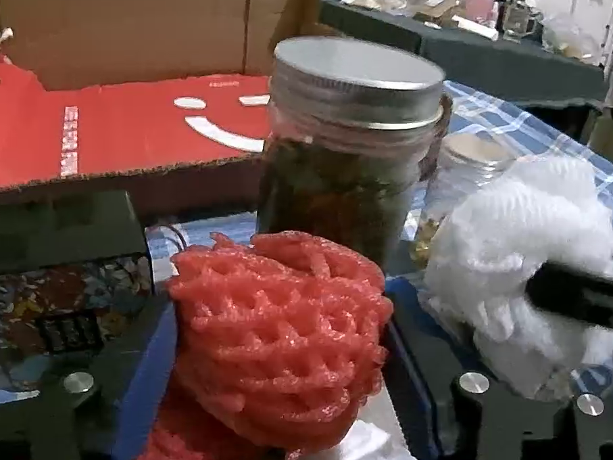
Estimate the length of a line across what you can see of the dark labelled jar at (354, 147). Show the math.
True span ≈ 5.0 cm
Edge pixels: (271, 124), (419, 166)
Span in pixels = √((419 − 271)² + (166 − 124)²) = 154 px
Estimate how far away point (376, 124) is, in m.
0.113
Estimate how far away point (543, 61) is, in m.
1.080
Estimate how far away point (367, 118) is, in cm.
11.2
